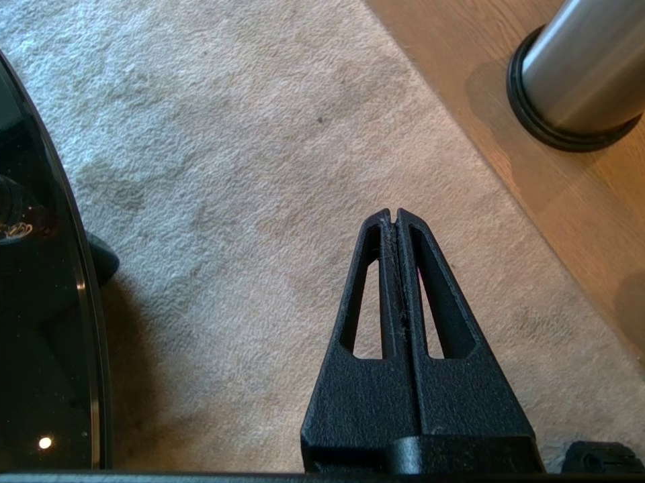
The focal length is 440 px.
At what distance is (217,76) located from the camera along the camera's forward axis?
2.450ft

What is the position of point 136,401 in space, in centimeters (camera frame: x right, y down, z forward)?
(-27.4, 23.8, 66.4)

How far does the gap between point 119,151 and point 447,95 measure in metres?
0.544

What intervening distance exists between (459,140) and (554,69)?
0.548 feet

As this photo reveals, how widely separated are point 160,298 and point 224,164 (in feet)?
0.762

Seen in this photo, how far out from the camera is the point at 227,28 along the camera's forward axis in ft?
2.498

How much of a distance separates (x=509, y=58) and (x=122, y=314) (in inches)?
29.78

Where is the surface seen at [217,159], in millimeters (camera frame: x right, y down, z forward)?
(-168, -131, 720)

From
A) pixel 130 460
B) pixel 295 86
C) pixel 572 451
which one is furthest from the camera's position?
pixel 295 86

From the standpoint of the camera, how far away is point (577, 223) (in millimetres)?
670

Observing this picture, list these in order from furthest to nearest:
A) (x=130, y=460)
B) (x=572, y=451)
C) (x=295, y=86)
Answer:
1. (x=295, y=86)
2. (x=130, y=460)
3. (x=572, y=451)

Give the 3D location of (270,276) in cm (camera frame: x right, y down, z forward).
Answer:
(-7.9, 5.5, 68.1)

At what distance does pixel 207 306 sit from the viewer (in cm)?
68.0

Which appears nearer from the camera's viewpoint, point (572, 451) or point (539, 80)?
point (572, 451)

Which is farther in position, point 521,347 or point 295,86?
point 295,86

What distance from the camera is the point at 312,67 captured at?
74.0 centimetres

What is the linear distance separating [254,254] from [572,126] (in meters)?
0.534

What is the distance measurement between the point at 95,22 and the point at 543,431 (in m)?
0.980

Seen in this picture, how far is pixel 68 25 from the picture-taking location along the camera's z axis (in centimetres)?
78.2

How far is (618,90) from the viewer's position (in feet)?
1.786

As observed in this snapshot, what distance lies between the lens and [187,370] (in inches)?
26.23

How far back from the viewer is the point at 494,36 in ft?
2.413
